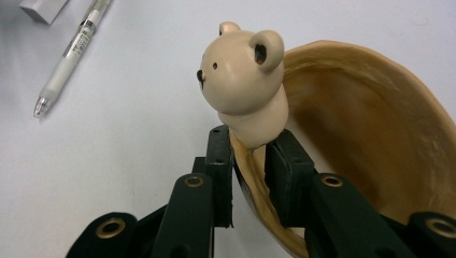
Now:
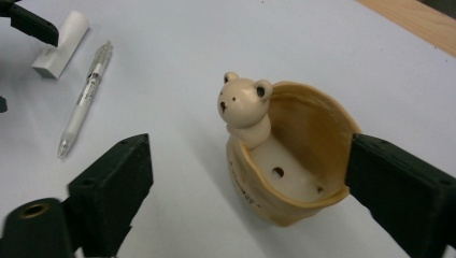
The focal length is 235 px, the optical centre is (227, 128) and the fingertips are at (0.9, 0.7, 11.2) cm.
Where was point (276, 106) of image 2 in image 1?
[308, 82]
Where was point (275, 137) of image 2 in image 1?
[303, 129]
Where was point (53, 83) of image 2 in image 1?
[44, 29]
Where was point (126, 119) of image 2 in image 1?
[116, 81]
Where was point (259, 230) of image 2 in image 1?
[256, 243]
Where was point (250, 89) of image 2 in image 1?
[243, 49]
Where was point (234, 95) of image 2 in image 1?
[217, 58]
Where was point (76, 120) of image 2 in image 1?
[59, 76]
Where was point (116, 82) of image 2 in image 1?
[113, 34]
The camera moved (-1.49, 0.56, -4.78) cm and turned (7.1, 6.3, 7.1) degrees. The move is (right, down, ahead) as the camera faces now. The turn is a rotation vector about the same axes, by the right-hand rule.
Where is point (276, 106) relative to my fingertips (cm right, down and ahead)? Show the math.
In image 1: (308, 82)
Lens distortion: small
With the camera's turn undone = (308, 82) rotated by (-7.1, -6.3, -7.1) degrees = (275, 105)
Parallax in x = 275 − 276 = -1 px, too small to triangulate
Depth by eye ≈ 16.4 cm
Right of the camera = (x − centre x) × depth / focal length = (276 − 227) × 16.4 / 235 = 3.4 cm
Down from the camera = (y − centre y) × depth / focal length = (106 − 128) × 16.4 / 235 = -1.5 cm
Offset = (right, down, depth) − fingertips = (3.4, -1.5, 16.4) − (0.9, 0.7, 11.2) = (2.5, -2.2, 5.2) cm
Is that point where the fingertips would close? no
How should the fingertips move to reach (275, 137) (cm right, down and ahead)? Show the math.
In image 1: (303, 129)
Lens distortion: too large to triangulate
Depth by eye ≈ 20.5 cm
Right of the camera = (x − centre x) × depth / focal length = (275 − 227) × 20.5 / 235 = 4.2 cm
Down from the camera = (y − centre y) × depth / focal length = (137 − 128) × 20.5 / 235 = 0.8 cm
Offset = (right, down, depth) − fingertips = (4.2, 0.8, 20.5) − (0.9, 0.7, 11.2) = (3.3, 0.1, 9.3) cm
Is that point where the fingertips would close? no
